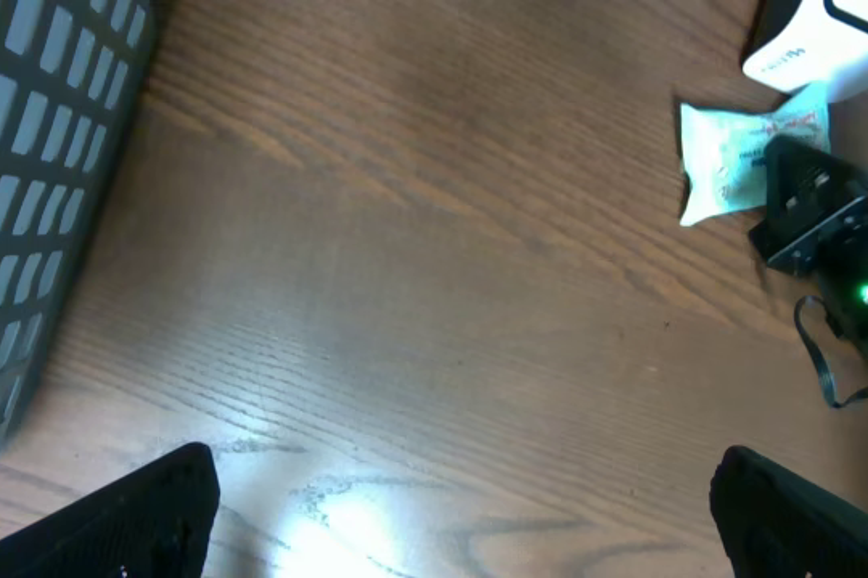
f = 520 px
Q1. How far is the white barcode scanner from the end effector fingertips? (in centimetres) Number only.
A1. 41.0

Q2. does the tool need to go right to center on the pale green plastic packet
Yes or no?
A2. yes

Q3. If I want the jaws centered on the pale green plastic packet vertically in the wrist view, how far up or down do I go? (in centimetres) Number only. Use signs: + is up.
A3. 0.3

